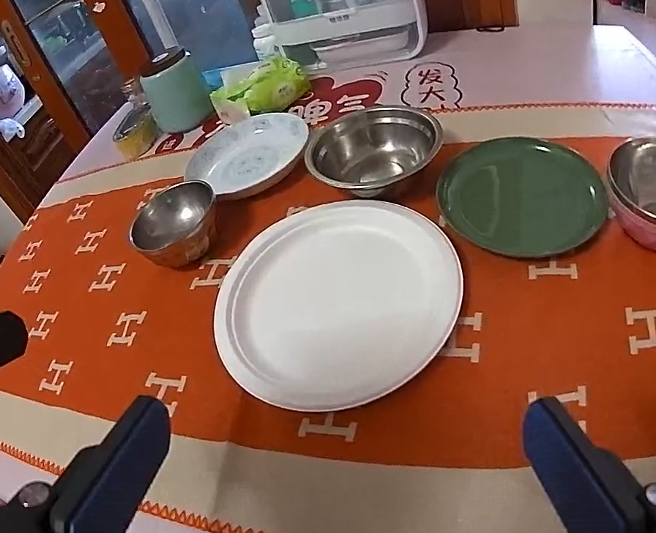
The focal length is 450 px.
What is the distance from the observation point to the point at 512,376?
322 millimetres

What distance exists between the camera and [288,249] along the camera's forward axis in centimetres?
47.4

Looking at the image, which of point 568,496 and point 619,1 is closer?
point 568,496

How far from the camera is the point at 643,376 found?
0.925 feet

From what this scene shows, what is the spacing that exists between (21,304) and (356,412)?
0.562 metres

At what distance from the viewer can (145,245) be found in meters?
0.497

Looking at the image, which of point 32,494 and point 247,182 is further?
point 247,182

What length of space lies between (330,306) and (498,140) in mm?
276

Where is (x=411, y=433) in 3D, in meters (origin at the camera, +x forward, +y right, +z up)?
(0.319, 0.062, -0.127)

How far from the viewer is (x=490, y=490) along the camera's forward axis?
10.72 inches

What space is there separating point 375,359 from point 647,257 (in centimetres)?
27.7

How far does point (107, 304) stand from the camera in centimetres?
51.7

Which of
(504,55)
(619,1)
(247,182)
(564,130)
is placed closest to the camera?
(564,130)

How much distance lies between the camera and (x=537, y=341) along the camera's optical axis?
335mm

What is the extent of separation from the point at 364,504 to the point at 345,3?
0.719 meters

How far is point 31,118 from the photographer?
1.434 meters

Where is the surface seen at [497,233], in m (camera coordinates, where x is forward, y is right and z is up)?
(0.411, 0.164, 0.033)

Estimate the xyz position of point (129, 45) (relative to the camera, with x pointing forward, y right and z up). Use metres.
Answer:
(0.894, -0.473, 0.522)

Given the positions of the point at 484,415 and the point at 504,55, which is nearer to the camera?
the point at 484,415

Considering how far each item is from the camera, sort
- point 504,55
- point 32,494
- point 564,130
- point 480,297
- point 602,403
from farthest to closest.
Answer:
point 504,55
point 564,130
point 480,297
point 602,403
point 32,494

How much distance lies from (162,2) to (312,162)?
0.636 m

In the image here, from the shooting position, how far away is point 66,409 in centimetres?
42.6

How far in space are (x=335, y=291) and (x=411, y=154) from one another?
20.3 centimetres
